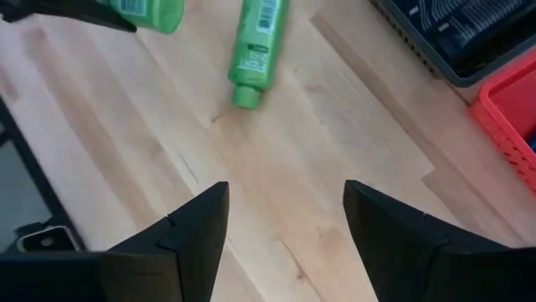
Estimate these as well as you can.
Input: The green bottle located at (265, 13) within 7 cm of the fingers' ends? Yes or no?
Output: no
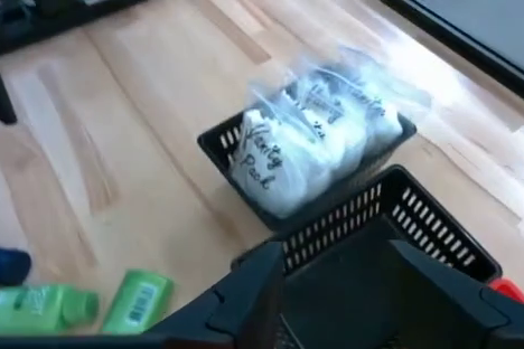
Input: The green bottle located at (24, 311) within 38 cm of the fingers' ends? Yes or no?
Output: yes
